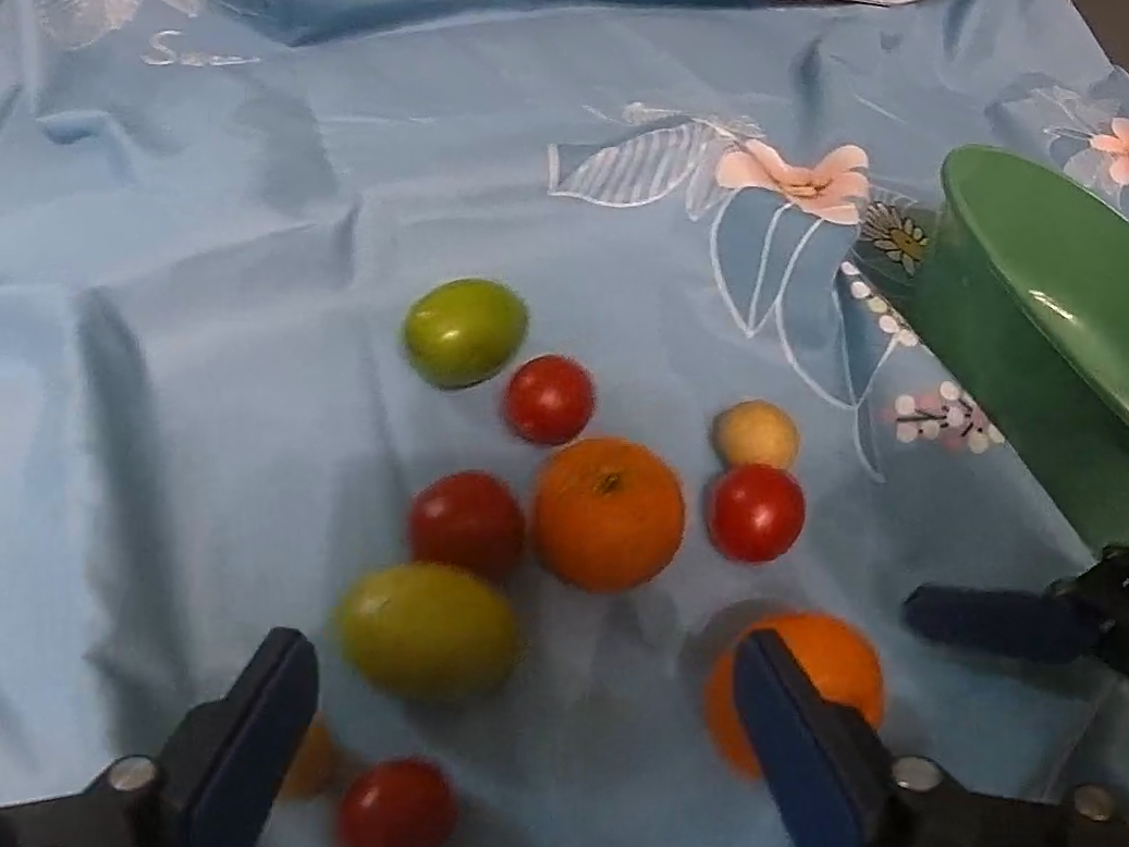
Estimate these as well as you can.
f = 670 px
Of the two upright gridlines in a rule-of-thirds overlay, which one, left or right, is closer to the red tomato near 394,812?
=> left
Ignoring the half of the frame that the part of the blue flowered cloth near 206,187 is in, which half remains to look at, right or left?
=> right
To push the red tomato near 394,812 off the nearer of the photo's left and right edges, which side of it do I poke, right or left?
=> right
